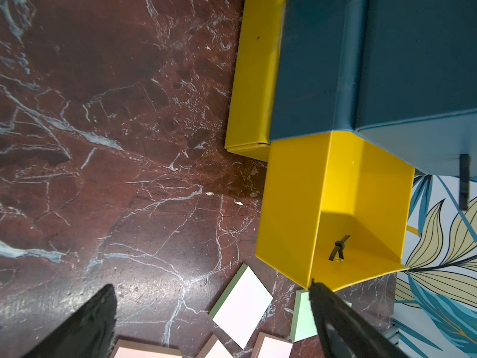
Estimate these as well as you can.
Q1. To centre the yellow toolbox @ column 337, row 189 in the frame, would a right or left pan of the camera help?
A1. right

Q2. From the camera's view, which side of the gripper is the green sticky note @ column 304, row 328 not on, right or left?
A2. left

